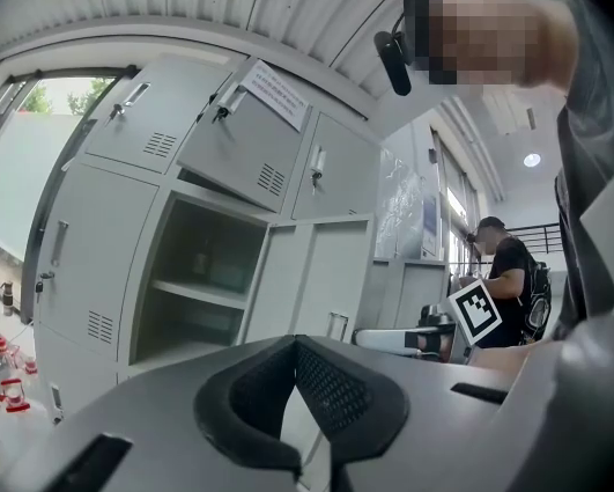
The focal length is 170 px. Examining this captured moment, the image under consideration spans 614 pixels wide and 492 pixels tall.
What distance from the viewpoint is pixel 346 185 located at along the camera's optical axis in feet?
1.799

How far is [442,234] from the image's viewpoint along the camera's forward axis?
2467 millimetres

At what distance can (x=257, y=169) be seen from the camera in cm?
38.6

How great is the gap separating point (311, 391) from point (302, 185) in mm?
465

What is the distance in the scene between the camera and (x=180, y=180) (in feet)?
1.088

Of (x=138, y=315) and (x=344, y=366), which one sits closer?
(x=344, y=366)

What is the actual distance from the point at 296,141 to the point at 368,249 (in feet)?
1.336

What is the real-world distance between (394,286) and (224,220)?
656mm

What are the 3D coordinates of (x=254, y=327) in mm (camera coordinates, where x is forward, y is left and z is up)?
(367, 117, -187)

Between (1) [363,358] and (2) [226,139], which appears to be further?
(2) [226,139]

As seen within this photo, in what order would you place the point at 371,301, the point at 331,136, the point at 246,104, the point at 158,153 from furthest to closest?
the point at 331,136
the point at 371,301
the point at 246,104
the point at 158,153

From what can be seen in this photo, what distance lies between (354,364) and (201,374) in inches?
2.73

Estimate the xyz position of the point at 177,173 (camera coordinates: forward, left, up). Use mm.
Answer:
(327, 298, 173)

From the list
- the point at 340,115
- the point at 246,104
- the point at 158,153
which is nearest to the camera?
the point at 158,153

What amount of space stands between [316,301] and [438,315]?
18.0cm

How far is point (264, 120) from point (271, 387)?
0.519 m

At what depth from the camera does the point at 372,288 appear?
0.492 meters

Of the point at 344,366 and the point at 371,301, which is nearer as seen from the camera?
the point at 344,366

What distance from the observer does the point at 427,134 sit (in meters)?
2.018

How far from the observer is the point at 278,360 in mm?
87

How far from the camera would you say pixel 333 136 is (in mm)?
549

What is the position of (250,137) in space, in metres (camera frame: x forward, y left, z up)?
(0.366, 0.132, 0.263)

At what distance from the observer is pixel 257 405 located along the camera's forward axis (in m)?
0.063
